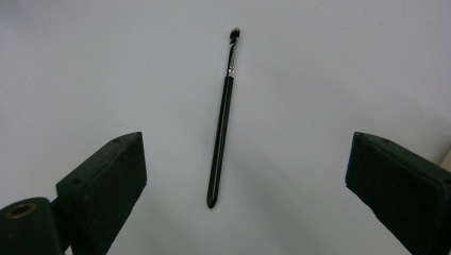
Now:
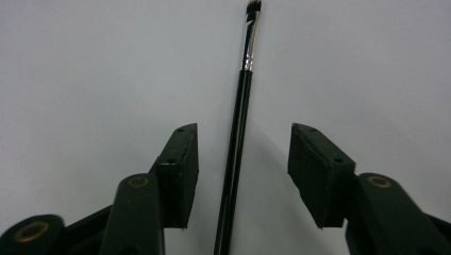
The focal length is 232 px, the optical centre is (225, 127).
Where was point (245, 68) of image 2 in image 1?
[228, 76]
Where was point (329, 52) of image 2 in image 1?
[288, 65]
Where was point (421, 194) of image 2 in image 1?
hidden
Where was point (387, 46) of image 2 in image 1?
[330, 61]
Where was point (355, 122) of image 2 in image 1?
[307, 112]
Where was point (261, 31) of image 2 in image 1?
[240, 50]
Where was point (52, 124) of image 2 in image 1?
[93, 112]
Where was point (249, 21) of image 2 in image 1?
[231, 44]
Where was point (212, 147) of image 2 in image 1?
[205, 128]
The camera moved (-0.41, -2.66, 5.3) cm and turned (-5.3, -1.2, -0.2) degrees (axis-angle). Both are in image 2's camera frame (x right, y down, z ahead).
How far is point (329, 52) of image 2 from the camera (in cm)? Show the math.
In image 1: (288, 65)
Lens distortion: small
Corrected for the turn = (288, 65) rotated by (5.3, 1.2, 0.2) degrees = (295, 41)
Parallax in x = 295 - 329 = -34 px
Pixels from centre = 295 - 225 = 70 px
Depth = (focal length × move right - pixels from centre × move ahead) / parallax = (232 × (-0.41) - 70 × 5.3) / (-34) = (-95.12 - 371) / (-34) = -466.12 / (-34) = 13.7 cm
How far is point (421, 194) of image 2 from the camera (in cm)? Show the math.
In image 1: hidden, so can't triangulate
Estimated depth ≈ 12.4 cm
